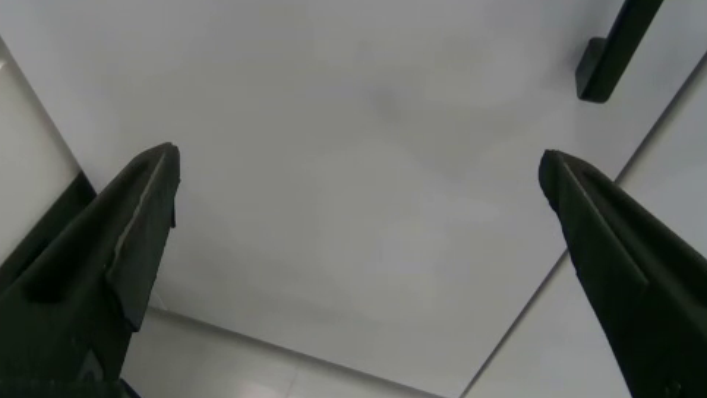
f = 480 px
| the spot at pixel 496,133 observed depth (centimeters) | 25.9 |
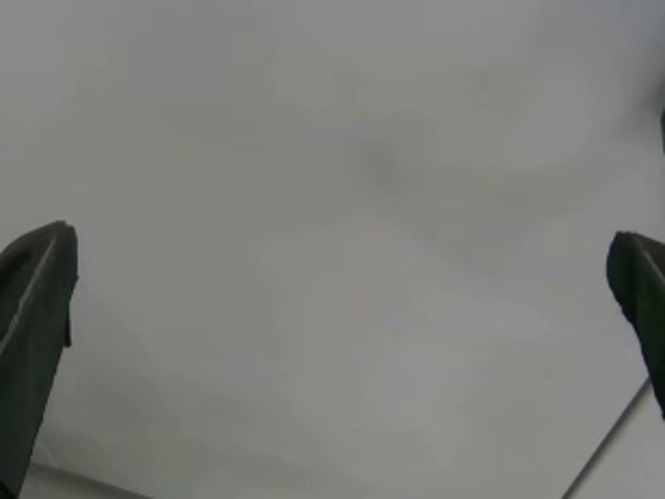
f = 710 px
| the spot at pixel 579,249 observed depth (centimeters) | 26.8 |
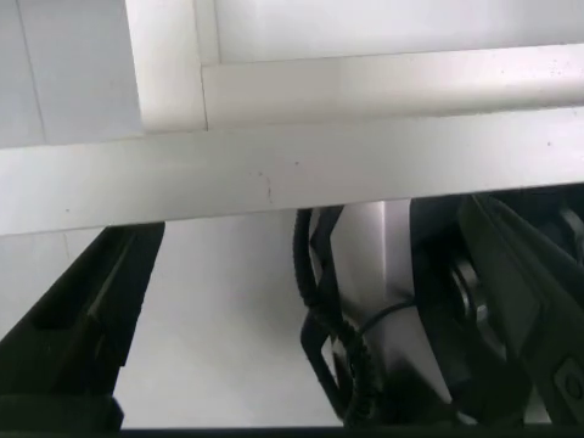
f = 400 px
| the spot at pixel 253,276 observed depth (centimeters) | 64.6 |
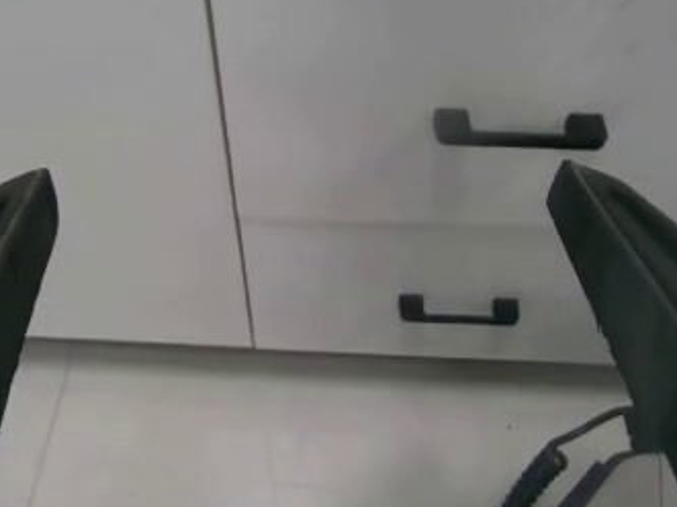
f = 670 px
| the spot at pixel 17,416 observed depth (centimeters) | 71.0 |
